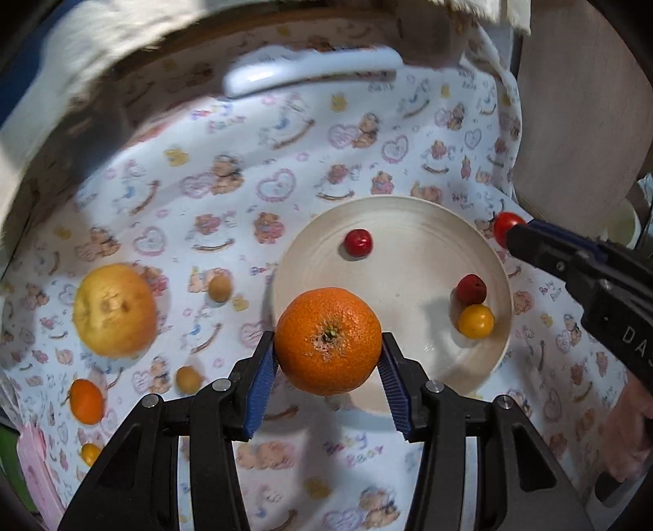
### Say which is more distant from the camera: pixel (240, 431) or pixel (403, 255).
pixel (403, 255)

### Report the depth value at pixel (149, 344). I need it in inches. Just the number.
7.8

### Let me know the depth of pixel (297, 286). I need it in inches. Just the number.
7.9

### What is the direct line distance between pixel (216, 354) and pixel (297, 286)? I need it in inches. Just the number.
3.6

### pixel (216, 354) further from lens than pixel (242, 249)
No

